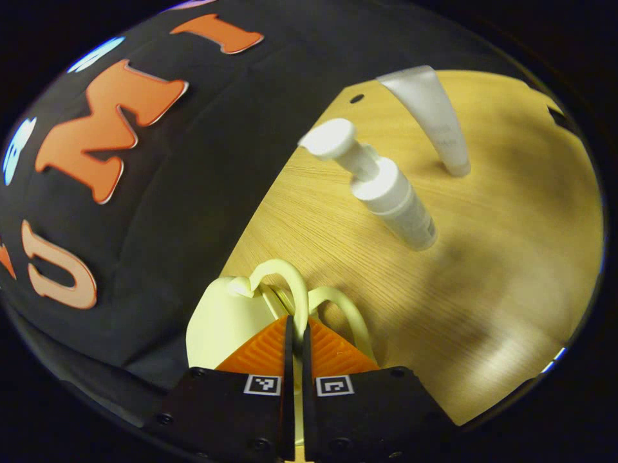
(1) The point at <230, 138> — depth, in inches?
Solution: 17.8 inches
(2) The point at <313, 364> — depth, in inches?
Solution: 3.1 inches
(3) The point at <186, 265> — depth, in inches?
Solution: 19.4 inches
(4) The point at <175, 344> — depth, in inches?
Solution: 19.7 inches
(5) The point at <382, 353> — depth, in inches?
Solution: 7.7 inches
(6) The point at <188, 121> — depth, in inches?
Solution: 14.4 inches
